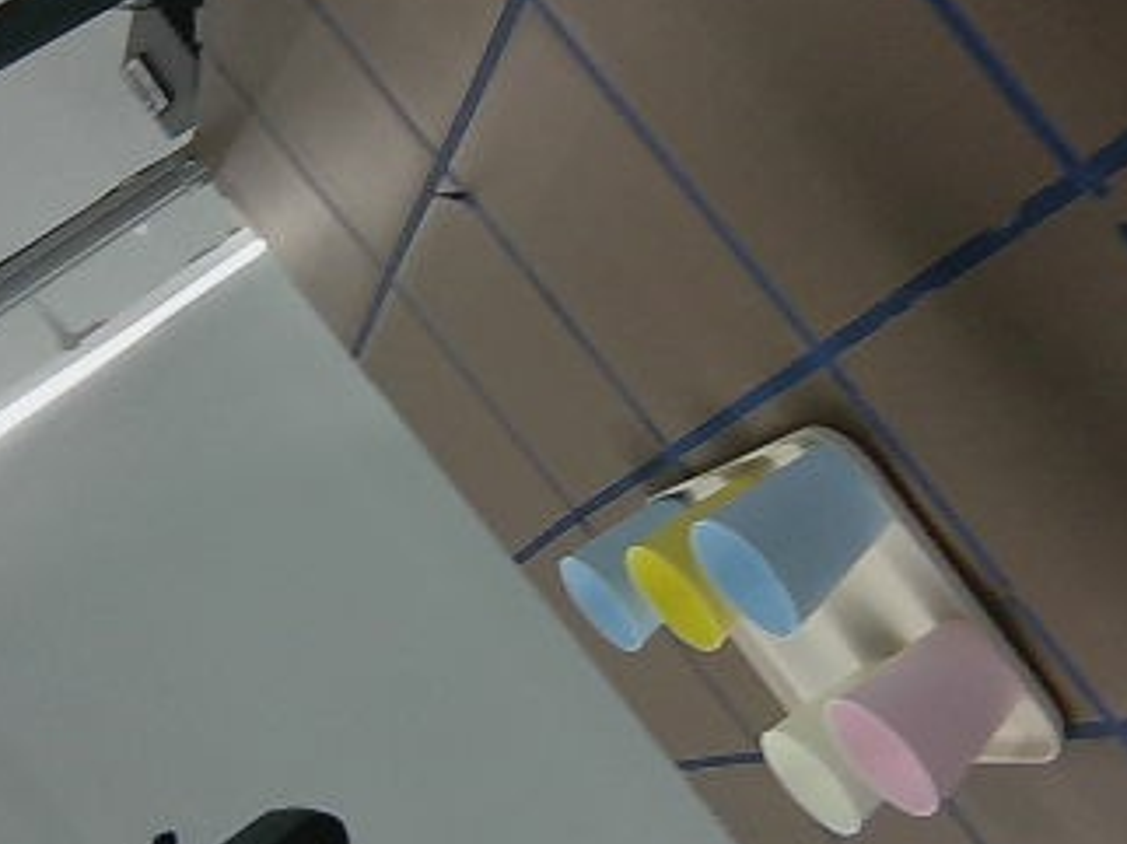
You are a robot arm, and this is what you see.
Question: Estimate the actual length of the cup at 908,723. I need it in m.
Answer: 0.103

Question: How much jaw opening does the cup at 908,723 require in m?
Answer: 0.065

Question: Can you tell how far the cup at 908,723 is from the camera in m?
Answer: 0.821

